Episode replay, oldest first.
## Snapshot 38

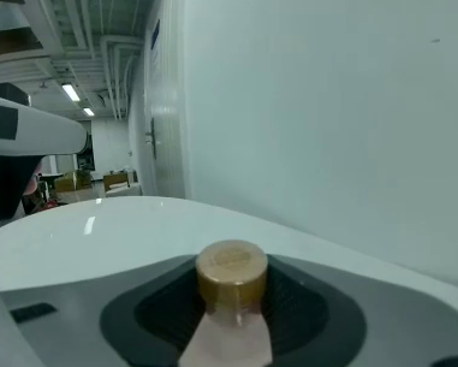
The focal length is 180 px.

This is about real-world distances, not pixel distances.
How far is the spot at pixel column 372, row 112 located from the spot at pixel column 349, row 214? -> 12.2 cm
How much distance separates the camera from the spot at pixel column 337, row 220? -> 21.4 cm
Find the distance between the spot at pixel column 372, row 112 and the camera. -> 15.1 cm
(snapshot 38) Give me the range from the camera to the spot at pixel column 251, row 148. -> 33.8 cm
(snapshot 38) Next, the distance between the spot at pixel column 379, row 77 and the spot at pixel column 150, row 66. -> 141.0 cm
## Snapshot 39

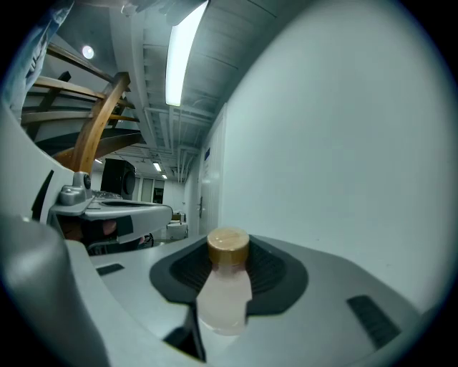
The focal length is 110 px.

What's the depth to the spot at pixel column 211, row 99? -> 117.4 cm
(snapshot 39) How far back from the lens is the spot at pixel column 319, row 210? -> 20.9 cm
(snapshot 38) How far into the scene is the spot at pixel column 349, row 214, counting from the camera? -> 19.8 cm
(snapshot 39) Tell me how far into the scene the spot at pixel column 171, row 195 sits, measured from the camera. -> 384.0 cm
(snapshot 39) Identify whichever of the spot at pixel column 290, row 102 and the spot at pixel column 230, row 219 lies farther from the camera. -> the spot at pixel column 230, row 219
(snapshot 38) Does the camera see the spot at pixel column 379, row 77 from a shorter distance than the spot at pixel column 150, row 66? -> yes
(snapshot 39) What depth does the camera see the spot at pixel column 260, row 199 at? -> 40.4 cm
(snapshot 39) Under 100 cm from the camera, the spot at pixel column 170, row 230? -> no
